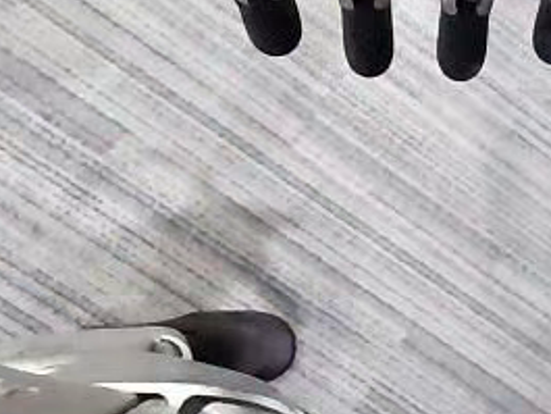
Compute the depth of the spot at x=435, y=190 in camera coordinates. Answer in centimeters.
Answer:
~61.1 cm
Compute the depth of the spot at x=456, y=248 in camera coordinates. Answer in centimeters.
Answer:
~60.1 cm
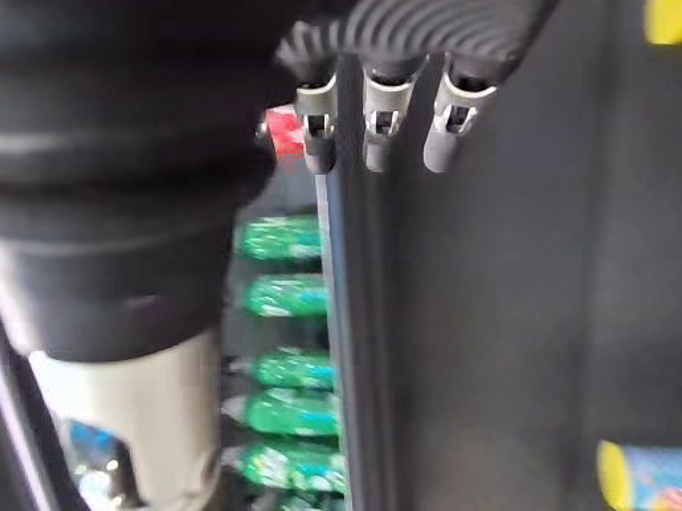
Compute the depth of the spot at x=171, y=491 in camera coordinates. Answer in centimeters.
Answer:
~7.5 cm
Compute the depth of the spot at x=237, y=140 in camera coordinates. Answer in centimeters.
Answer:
~5.7 cm
